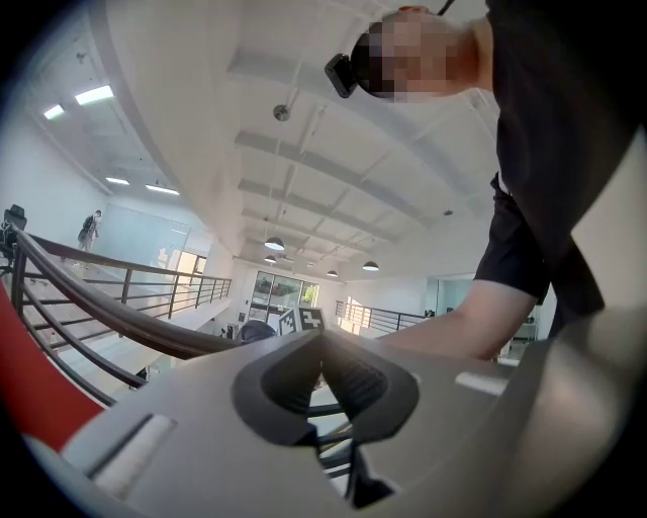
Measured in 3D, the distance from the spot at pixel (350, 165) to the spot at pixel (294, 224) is three hundred fifteen centimetres.
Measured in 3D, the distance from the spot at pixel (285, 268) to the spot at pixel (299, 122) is five hundred eighty-one centimetres.
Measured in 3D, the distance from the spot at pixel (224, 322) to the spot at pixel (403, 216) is eight hundred seventeen centimetres.
